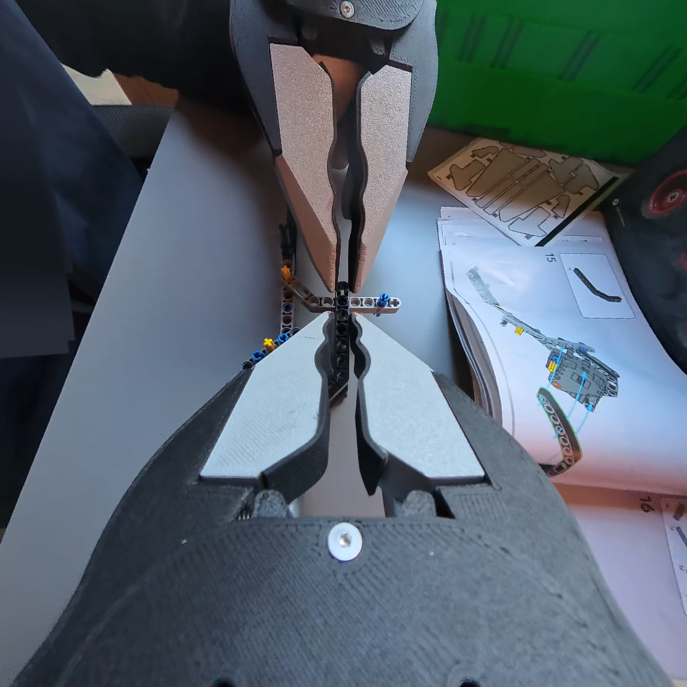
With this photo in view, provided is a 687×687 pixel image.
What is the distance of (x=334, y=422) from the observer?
174 mm

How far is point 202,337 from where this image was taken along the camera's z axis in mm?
193

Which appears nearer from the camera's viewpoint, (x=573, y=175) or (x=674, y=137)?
(x=674, y=137)

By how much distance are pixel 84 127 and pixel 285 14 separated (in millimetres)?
207

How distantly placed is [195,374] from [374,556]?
6.69 inches

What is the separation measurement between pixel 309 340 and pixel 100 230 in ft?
0.756

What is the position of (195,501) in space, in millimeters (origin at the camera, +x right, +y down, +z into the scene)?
(-30, 32, 59)

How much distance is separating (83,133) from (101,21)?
89mm

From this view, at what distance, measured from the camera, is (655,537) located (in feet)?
0.500

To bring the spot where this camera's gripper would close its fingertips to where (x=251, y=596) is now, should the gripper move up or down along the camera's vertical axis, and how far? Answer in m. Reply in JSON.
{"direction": "down", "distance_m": 0.052}

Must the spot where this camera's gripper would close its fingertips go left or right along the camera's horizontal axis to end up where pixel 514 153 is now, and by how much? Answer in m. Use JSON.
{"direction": "right", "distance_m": 0.146}

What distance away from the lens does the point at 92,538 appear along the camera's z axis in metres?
0.155

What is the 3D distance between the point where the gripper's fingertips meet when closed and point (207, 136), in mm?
229

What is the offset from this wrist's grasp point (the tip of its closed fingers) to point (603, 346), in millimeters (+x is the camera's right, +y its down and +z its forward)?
(160, 16, 23)

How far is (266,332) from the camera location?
0.636 feet

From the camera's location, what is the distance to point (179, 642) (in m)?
0.039

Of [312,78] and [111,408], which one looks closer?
[312,78]

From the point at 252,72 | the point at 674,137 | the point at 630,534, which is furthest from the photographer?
the point at 674,137

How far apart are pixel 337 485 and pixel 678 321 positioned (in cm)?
22.4

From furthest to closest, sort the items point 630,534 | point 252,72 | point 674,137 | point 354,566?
point 674,137
point 630,534
point 252,72
point 354,566

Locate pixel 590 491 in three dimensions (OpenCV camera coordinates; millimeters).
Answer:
(137, 82, 160)

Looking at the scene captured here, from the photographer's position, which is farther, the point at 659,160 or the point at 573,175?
the point at 573,175

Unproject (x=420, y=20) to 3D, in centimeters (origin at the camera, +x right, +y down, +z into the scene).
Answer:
(3.5, -14.5, 12.9)

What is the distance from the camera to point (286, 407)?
3.20 inches

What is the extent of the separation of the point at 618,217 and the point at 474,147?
12.3 cm

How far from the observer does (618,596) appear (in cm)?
14.5

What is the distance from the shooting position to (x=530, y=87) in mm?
209
